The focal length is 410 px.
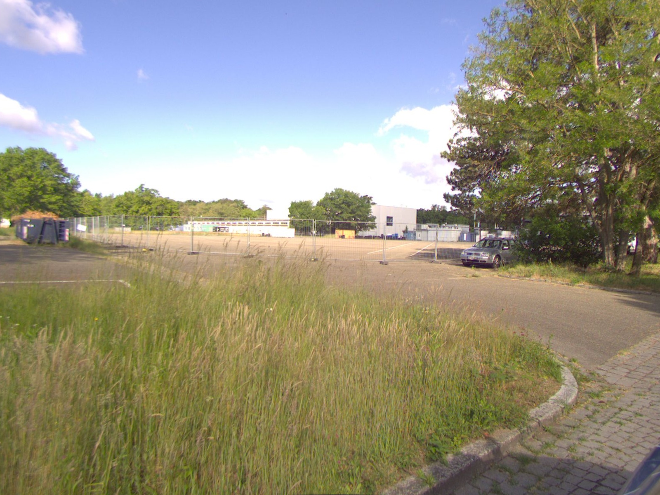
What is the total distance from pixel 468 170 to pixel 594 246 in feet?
26.8

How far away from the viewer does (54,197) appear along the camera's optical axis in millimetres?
79955

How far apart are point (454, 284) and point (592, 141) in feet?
20.9

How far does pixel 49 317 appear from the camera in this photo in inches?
170

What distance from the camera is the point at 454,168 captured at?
79.2 ft

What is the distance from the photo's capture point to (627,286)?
1256 centimetres

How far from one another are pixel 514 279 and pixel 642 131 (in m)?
5.87

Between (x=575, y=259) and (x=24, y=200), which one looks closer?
(x=575, y=259)

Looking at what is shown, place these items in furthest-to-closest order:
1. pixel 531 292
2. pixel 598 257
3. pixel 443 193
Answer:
pixel 443 193 > pixel 598 257 > pixel 531 292

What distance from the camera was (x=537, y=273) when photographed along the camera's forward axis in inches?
598

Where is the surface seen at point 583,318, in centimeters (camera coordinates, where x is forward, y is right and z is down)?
(766, 481, 129)

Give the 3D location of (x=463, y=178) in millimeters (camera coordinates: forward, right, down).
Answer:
(25759, 8534, -4195)

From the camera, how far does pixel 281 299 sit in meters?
5.11

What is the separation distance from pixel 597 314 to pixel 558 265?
7.41 metres

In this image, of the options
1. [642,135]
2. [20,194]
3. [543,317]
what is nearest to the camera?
[543,317]

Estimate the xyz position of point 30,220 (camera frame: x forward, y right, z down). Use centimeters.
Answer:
(2571, -1846, -160)

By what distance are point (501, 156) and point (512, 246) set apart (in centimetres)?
569

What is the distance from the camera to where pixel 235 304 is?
5.48 metres

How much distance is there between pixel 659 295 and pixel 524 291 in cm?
416

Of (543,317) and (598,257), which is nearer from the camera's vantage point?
(543,317)

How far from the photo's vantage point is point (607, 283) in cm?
1305

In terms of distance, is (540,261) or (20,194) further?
(20,194)

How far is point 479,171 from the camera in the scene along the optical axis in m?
22.8
